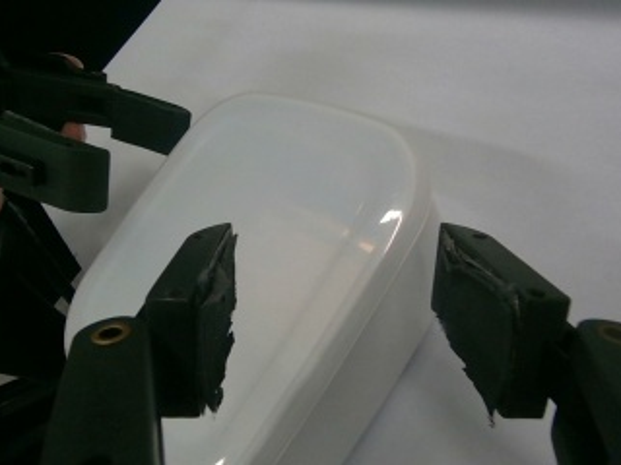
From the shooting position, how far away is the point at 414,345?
0.522ft

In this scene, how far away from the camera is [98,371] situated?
0.060 m

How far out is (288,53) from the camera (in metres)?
0.280

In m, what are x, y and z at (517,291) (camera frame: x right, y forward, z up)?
(0.035, 0.072, -0.010)

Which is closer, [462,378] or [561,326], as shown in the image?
[561,326]

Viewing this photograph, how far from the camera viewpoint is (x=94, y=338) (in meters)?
0.067

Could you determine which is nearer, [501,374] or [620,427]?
[620,427]

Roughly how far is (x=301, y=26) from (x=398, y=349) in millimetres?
228

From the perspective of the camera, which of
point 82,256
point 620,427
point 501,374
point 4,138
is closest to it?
point 620,427

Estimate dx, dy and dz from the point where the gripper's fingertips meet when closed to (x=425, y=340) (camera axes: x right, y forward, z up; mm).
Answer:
(37, 46, -32)

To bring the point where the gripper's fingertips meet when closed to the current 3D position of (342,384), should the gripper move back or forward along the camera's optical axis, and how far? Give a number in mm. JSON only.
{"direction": "forward", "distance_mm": 50}

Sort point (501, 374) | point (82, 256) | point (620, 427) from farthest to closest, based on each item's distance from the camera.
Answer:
point (82, 256)
point (501, 374)
point (620, 427)

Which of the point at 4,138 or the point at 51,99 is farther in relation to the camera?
the point at 51,99

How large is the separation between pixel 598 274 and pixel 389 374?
7.9 cm

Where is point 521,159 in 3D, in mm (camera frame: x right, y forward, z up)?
(84, 170, 29)

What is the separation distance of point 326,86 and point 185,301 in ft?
0.674

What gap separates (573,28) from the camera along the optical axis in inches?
7.20

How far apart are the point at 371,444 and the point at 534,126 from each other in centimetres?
14.0

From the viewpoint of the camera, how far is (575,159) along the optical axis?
0.522 ft

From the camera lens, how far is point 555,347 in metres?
0.070

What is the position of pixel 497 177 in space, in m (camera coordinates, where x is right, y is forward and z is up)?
(0.076, 0.172, 0.022)

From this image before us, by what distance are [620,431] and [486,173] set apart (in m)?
0.136

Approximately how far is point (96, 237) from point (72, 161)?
0.196m

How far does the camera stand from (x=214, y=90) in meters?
0.306

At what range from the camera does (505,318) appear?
2.88 inches

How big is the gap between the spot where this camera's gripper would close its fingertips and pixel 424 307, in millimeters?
66

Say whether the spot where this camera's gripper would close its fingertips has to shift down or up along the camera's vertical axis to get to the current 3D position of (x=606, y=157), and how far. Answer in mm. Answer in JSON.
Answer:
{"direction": "up", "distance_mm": 35}
